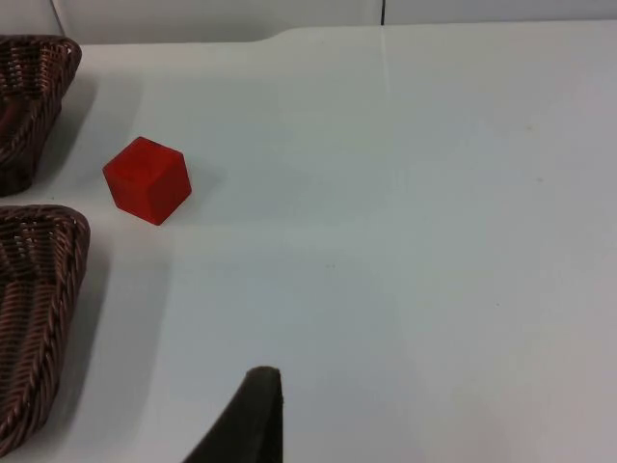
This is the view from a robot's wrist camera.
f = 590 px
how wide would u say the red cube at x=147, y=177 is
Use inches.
2.9
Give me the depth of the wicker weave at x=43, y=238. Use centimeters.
45.6
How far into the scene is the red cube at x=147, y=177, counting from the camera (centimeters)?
49.7
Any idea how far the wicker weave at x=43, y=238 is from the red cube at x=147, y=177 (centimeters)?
9.5
